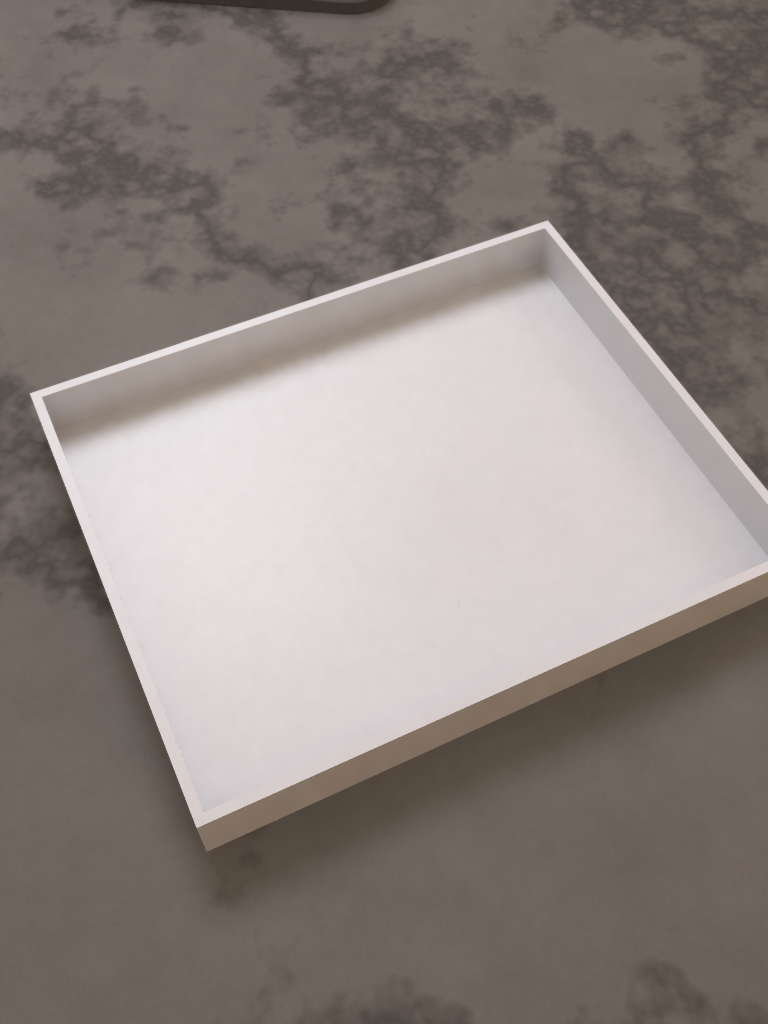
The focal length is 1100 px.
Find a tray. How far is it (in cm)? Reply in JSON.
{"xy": [396, 518], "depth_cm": 40.5}
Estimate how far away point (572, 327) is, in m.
0.458
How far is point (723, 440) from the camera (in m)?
0.400
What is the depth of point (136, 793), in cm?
35.0
